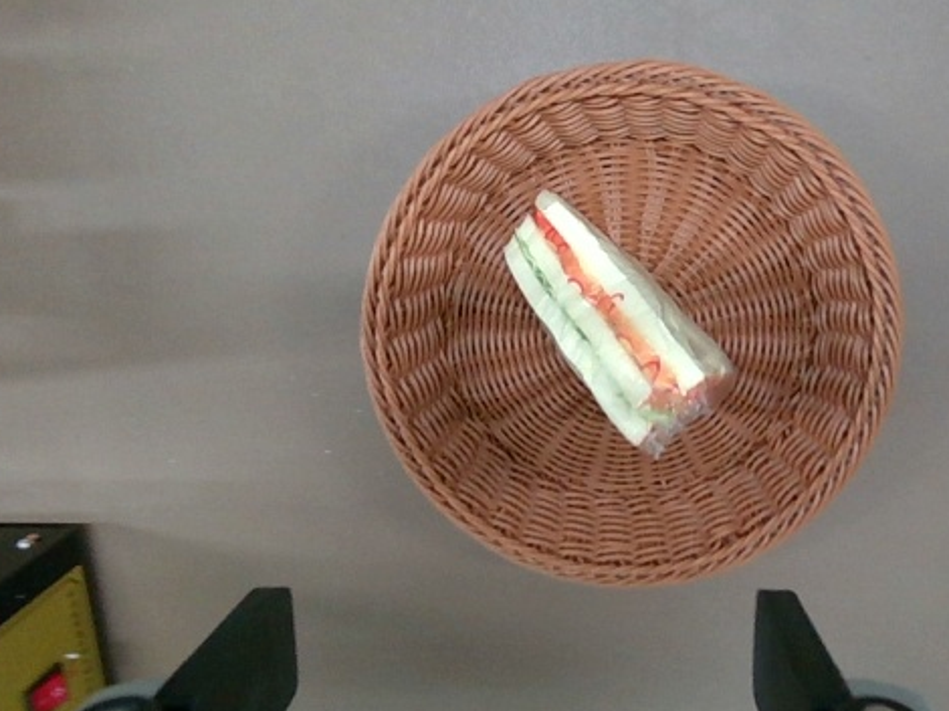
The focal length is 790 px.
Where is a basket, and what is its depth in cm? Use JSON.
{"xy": [707, 178], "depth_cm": 44.1}
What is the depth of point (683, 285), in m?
0.449
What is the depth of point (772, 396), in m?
0.474
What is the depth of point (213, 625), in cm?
54.0
